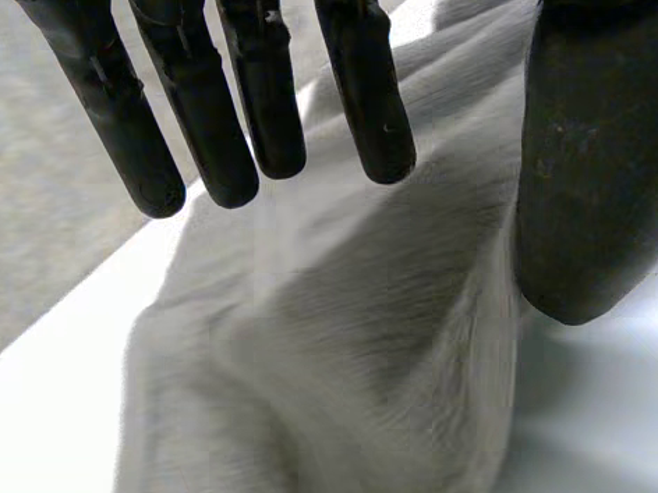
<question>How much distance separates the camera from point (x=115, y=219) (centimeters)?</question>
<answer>Roughly 58.6 cm.</answer>
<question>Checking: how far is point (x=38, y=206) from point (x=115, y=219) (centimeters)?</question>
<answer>roughly 7.3 cm</answer>
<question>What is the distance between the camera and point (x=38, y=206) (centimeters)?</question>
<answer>Estimated at 54.8 cm.</answer>
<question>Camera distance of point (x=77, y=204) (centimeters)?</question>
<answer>Roughly 56.6 cm.</answer>
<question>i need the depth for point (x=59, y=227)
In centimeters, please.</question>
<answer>About 55.9 cm.</answer>
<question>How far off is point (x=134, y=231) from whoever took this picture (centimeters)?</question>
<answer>Somewhere near 59.4 cm.</answer>
